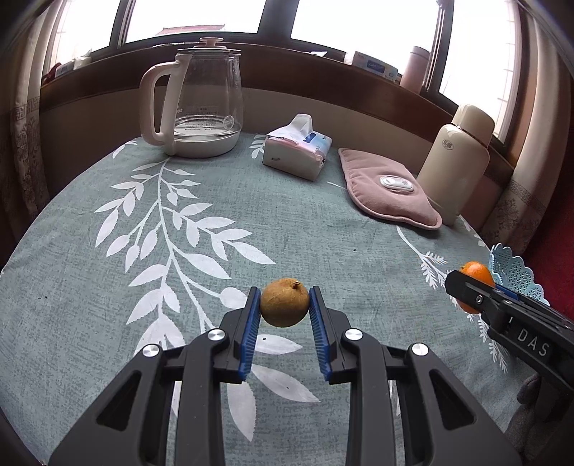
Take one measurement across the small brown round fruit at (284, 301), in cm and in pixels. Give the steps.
Actual span ≈ 2.7 cm
Edges: (284, 277), (284, 327)
Apparent span = 327 - 277 = 50 px
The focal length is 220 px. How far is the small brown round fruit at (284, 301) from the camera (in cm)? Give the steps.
Distance from the camera = focal length × actual span / apparent span = 220 × 2.7 / 50 = 11.9 cm
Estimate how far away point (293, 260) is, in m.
0.206
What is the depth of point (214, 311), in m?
0.151
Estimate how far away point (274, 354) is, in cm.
13.7
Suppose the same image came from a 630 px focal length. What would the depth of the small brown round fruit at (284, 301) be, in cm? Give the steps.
Distance from the camera = focal length × actual span / apparent span = 630 × 2.7 / 50 = 34.0 cm
